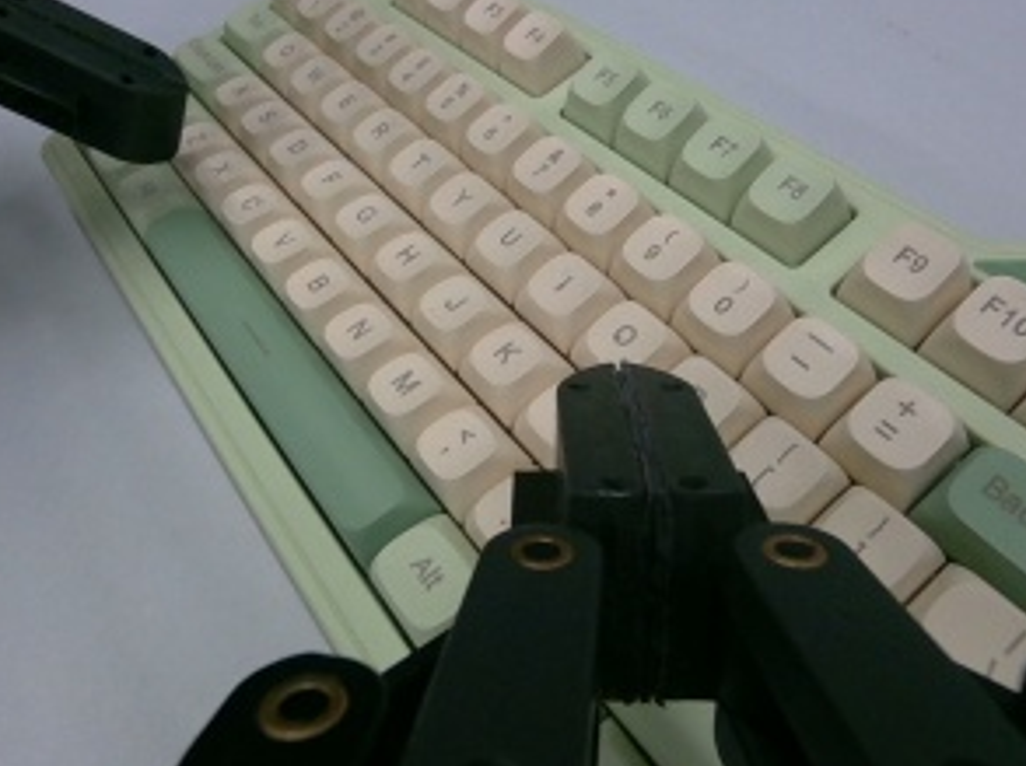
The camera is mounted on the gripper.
1. One statement says the green space bar is right of the image centre; another says it is left. Which should be rejected, the first or the second?
the first
2. Would a gripper nudging the green space bar straight to the image's vertical midline push it left or right?
right
